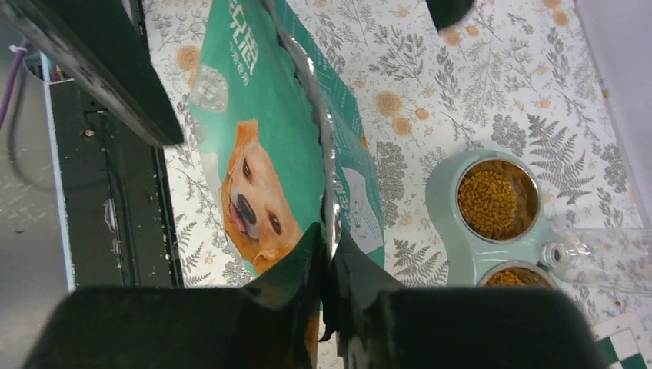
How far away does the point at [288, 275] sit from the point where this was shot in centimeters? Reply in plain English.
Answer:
8.6 centimeters or so.
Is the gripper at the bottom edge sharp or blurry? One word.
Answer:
Blurry
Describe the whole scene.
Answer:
A dark gripper is over a green bag with a dog's face printed on it, above a surface with a floral and fern pattern. To the right is a pale green double-bowl feeder holding brown kibble, with a clear bottle attached. A dark frame or rail and a greyish floor are visible on the left.
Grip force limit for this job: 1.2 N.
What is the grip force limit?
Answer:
1.2 N
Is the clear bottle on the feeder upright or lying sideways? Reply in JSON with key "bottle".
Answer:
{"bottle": "lying sideways"}
